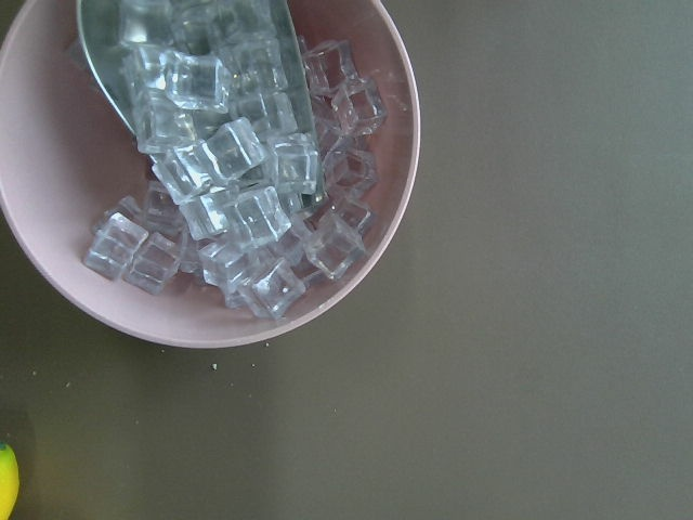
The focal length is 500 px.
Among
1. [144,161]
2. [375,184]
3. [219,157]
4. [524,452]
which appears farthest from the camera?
[524,452]

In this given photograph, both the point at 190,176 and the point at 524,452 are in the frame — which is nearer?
the point at 190,176

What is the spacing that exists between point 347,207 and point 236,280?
0.07 m

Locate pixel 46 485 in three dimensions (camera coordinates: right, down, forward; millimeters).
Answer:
(-203, 153, 336)

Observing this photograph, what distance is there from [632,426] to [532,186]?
0.561 feet

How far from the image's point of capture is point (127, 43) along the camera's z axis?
0.24 meters

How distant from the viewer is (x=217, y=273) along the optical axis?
0.25 metres

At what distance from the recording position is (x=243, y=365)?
0.33 m

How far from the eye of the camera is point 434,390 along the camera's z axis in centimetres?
33.0

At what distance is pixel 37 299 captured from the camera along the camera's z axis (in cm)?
33.2

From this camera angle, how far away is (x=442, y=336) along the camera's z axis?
0.33 meters

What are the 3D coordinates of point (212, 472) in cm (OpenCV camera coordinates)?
(-9.0, 14.3, 33.4)

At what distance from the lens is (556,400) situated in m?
0.33

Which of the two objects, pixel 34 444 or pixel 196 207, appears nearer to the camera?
pixel 196 207

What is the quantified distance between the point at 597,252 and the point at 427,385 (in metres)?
0.14

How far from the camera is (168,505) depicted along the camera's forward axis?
1.100 ft

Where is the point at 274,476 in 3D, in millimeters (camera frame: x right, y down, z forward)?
(-49, 145, 334)

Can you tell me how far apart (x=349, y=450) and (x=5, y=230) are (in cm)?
27.0

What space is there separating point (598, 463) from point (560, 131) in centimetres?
21.9

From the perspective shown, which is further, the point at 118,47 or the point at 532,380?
the point at 532,380

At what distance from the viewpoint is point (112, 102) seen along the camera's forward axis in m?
0.24

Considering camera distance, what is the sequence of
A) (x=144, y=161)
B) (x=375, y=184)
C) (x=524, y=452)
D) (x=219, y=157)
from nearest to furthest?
(x=219, y=157), (x=375, y=184), (x=144, y=161), (x=524, y=452)

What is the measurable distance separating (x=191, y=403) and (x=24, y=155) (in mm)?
180
